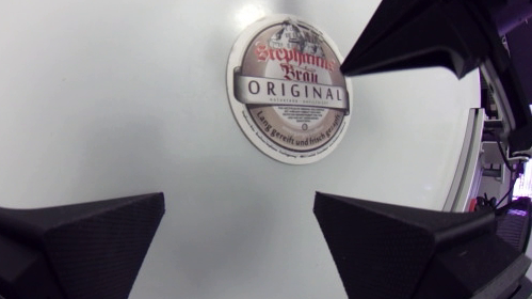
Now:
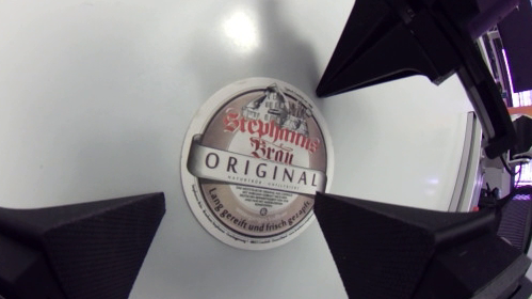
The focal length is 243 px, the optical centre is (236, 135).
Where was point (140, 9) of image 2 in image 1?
out of view
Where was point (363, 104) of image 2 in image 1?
hidden
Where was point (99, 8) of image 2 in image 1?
out of view
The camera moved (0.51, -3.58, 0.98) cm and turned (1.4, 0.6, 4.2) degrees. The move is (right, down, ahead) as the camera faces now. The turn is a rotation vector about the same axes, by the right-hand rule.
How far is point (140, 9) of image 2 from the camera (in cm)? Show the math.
Match in image 1: out of view, so can't triangulate
Depth by eye ≈ 11.5 cm
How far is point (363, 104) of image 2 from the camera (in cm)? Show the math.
Match in image 1: hidden, so can't triangulate
Depth by eye ≈ 17.5 cm
